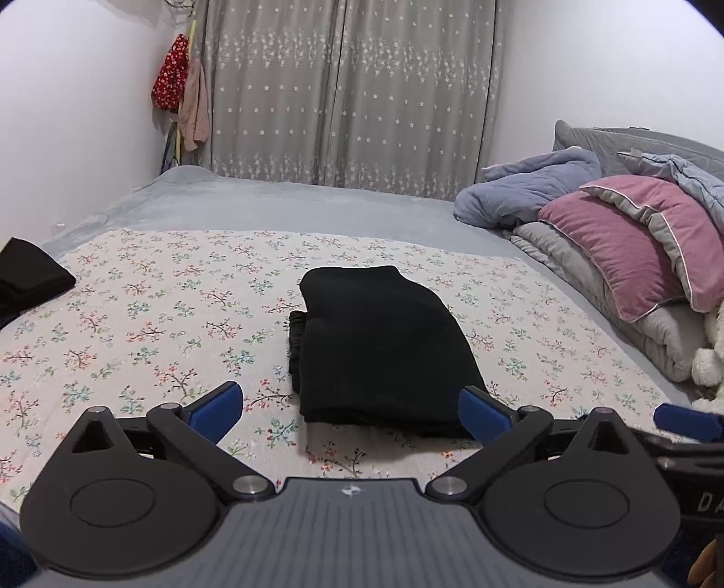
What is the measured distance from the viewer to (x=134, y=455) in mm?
62

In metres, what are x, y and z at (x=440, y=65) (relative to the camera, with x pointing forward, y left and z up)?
(1.853, -0.626, 1.727)

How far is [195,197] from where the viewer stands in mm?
999

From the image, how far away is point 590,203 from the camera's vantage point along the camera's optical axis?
68.8 centimetres

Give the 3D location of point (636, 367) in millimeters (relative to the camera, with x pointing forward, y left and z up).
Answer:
(421, -491, -97)

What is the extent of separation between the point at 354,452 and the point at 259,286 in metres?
0.319

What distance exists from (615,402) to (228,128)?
249.8 centimetres

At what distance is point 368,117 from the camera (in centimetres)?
203.7

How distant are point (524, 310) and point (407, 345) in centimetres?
32.1

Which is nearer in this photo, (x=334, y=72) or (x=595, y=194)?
(x=595, y=194)

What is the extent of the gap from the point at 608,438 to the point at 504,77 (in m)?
2.726

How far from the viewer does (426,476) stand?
0.834 feet

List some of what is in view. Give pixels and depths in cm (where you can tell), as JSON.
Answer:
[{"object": "white plush toy", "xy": [711, 353]}, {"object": "floral sheet", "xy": [136, 326], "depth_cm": 37.9}, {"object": "blue blanket", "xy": [530, 195], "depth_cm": 97.2}, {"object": "black pants", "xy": [380, 344], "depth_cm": 33.4}]

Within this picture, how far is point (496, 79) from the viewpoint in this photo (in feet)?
6.164

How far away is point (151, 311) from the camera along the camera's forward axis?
41.1cm

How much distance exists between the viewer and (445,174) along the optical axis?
2.250 m

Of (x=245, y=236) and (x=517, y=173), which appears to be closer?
(x=245, y=236)

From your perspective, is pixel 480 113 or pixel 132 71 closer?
pixel 132 71
